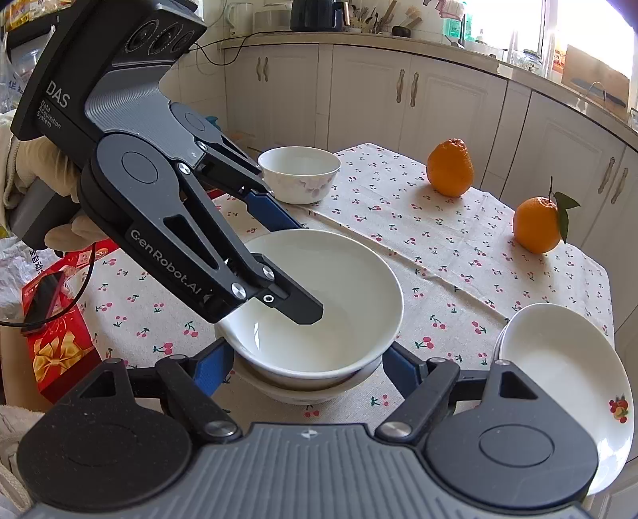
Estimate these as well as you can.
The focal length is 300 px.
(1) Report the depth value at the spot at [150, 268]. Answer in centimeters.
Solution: Roughly 9 cm.
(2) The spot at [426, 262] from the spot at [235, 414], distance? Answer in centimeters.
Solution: Roughly 25 cm.
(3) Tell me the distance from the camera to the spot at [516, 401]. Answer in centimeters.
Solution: Roughly 6 cm.
